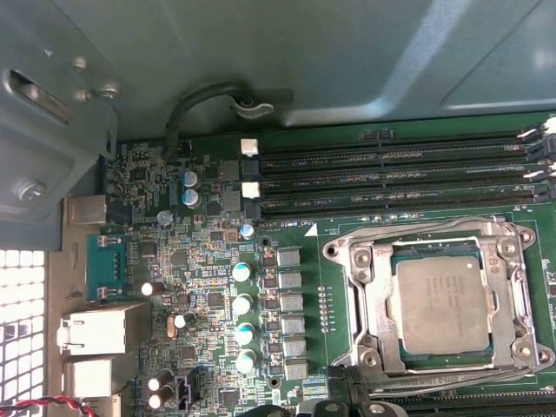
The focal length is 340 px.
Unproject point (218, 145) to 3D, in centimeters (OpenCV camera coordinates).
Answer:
(-3.1, -3.4, 17.6)

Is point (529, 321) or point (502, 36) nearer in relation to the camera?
point (502, 36)

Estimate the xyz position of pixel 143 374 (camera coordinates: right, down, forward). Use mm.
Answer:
(-64, 77, 163)

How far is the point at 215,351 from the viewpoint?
0.164 m

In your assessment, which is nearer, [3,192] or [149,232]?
[3,192]

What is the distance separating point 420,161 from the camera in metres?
0.171

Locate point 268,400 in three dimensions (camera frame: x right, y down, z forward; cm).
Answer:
(-0.5, 8.8, 16.0)

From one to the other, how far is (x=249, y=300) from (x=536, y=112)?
0.570 ft

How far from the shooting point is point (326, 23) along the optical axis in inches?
4.19

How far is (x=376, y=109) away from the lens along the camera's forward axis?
0.169 metres

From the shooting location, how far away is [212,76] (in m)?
0.130

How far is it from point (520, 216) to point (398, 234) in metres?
0.063

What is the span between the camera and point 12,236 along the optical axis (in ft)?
0.385

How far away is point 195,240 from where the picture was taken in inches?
6.70

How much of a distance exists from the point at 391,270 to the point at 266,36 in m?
0.112

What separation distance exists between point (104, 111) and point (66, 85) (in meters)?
0.025

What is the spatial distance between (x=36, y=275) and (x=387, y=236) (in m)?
0.149

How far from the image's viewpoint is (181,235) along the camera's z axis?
0.560 ft

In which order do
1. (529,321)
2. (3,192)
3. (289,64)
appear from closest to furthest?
(3,192)
(289,64)
(529,321)

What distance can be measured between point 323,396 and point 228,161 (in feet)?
0.400

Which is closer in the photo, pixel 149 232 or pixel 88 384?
pixel 88 384

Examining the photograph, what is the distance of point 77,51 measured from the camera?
102 mm

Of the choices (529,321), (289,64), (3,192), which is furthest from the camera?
(529,321)
